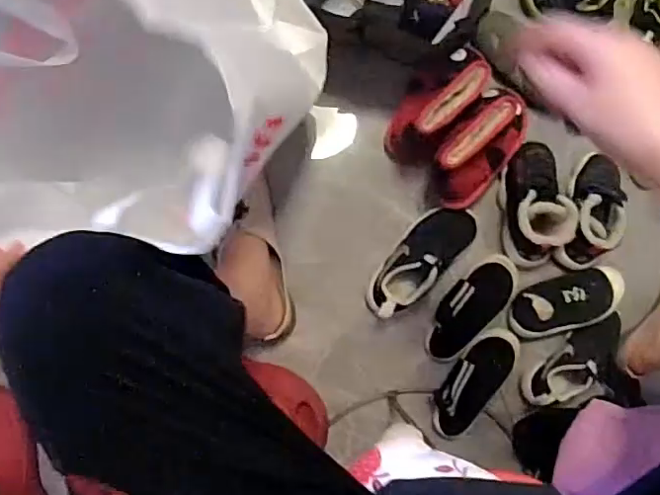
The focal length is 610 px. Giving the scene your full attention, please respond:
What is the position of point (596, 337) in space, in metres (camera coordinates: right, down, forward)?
(0.380, 0.119, 0.799)

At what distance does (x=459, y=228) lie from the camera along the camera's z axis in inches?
31.12

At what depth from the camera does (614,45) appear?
1.024 ft

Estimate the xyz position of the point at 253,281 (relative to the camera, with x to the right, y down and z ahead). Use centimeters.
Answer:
(-8.7, 3.8, 69.0)

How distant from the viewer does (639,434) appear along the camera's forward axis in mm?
760

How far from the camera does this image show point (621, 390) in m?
0.808

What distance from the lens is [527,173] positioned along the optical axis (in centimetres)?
76.2

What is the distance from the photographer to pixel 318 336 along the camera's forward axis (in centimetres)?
81.5

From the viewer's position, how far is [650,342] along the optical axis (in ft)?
2.438

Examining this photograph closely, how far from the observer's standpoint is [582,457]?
72.7 centimetres

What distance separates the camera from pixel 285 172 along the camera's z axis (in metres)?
0.824
